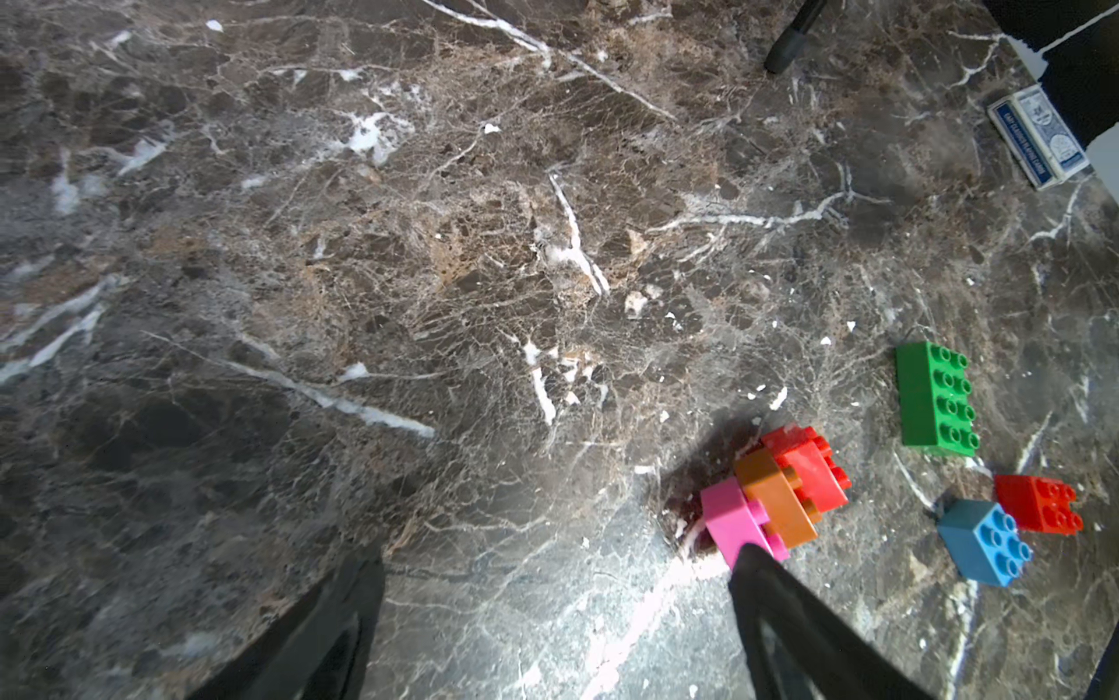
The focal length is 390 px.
Any idea how far the green brick at pixel (934,387) is from the lego at pixel (977,528) in cm? A rough figure will do. Spell it out. eight centimetres
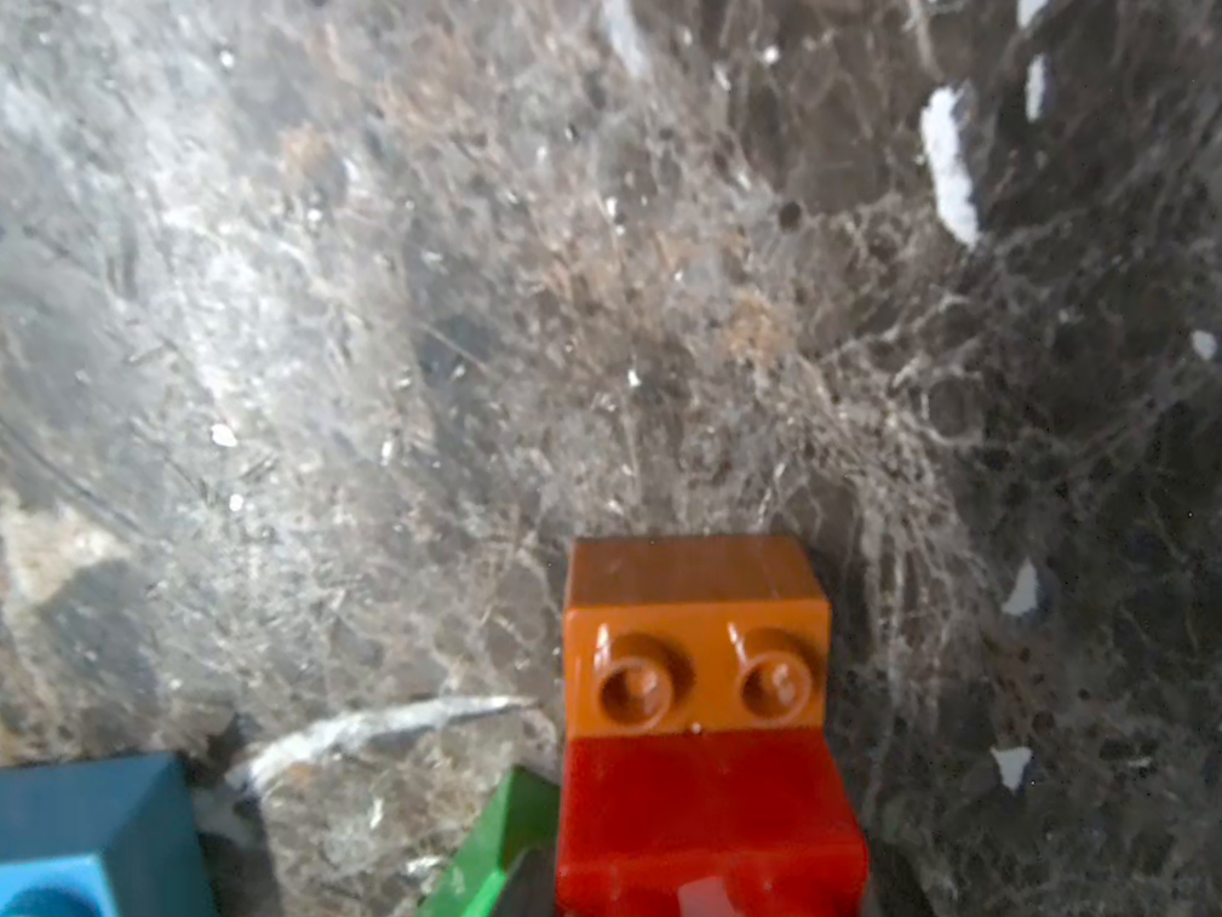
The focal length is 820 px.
Any idea how far the green brick at pixel (525,802) is from the glossy orange brick at pixel (694,620) in cm? A rough figure will do. Spell it out. four centimetres
